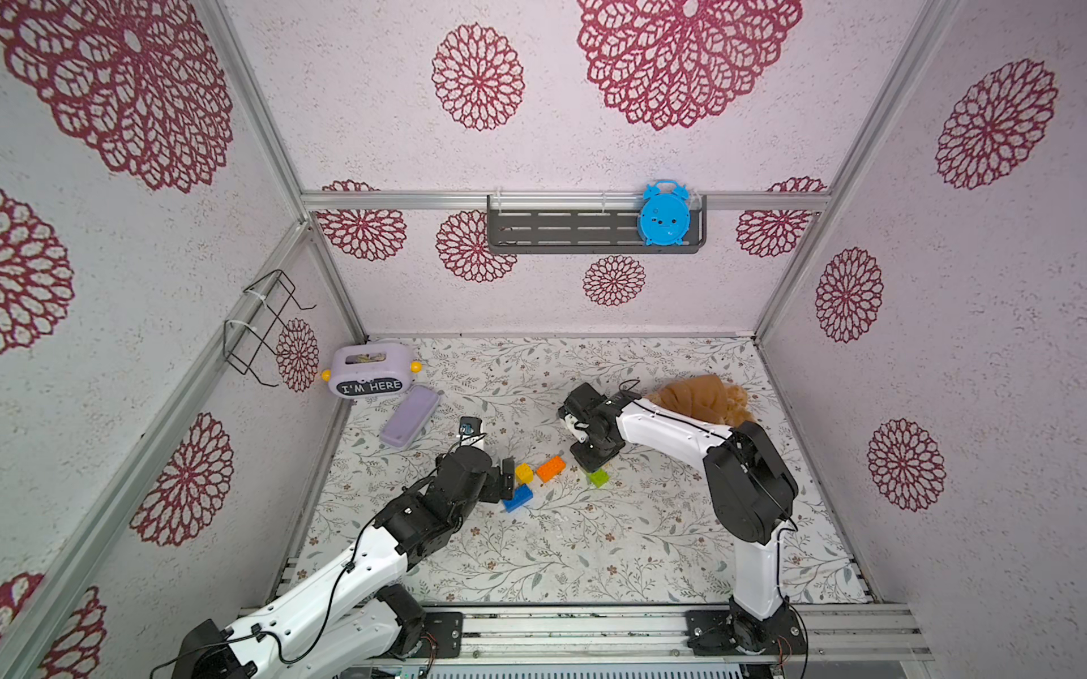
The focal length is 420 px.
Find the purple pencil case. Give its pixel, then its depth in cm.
(405, 424), 101.1 cm
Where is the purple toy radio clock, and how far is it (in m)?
(377, 369), 1.040 m
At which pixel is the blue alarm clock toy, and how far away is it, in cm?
(663, 215), 90.4 cm
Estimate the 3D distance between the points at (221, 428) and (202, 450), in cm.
5.1
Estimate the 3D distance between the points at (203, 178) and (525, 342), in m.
0.78
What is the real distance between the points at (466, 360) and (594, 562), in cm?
62.8
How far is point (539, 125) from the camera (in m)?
0.84
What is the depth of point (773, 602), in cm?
63.3
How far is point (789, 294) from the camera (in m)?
1.13
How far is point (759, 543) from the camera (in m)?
0.54
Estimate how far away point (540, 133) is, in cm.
85.6
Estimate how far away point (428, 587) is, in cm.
81.1
